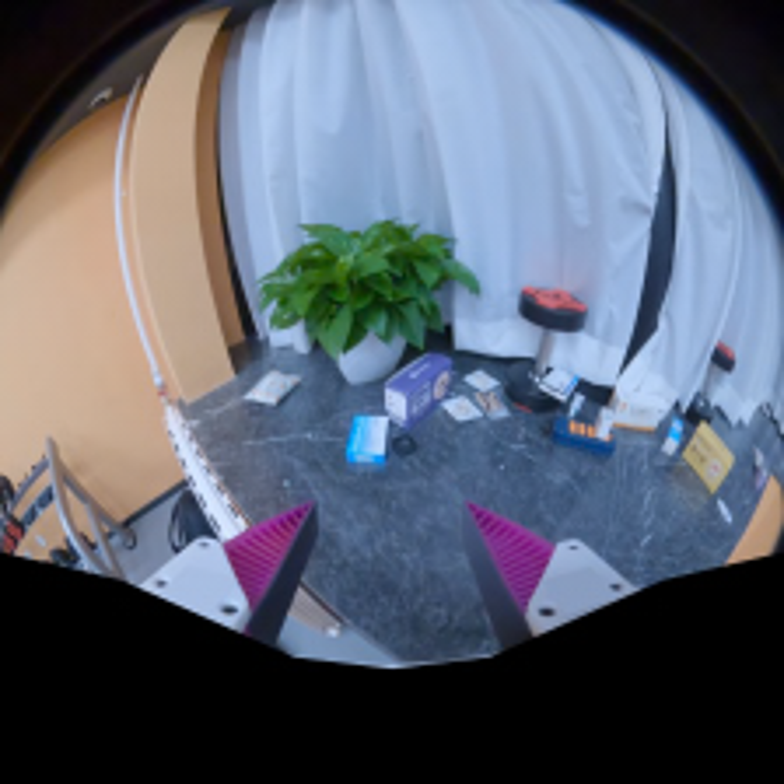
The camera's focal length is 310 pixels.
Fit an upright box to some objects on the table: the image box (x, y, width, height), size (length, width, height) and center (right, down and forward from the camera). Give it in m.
1. blue and white box: [346, 416, 42, 50]; [0.104, 0.078, 0.027]; [-0.048, 0.101, 0.619] m

